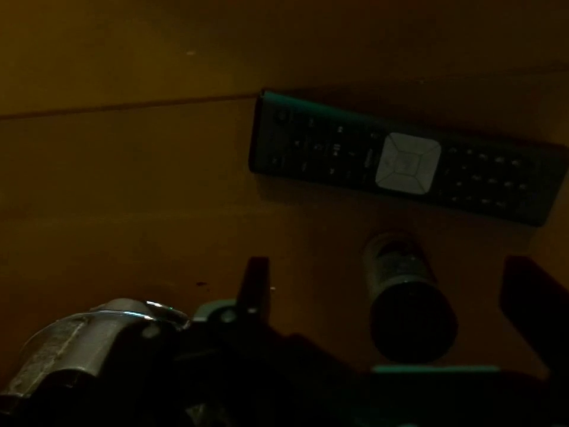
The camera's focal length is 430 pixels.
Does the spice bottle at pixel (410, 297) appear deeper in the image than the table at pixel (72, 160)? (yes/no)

no

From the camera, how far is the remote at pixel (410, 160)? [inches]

The remote at pixel (410, 160) sits about 10.2 in away.

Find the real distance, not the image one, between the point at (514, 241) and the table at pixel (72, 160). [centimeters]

Somewhere around 31.2 cm.

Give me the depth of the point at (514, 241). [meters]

0.293 m, roughly.

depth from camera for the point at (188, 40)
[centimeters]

Around 27.4 cm.

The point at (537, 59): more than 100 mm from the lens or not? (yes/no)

yes

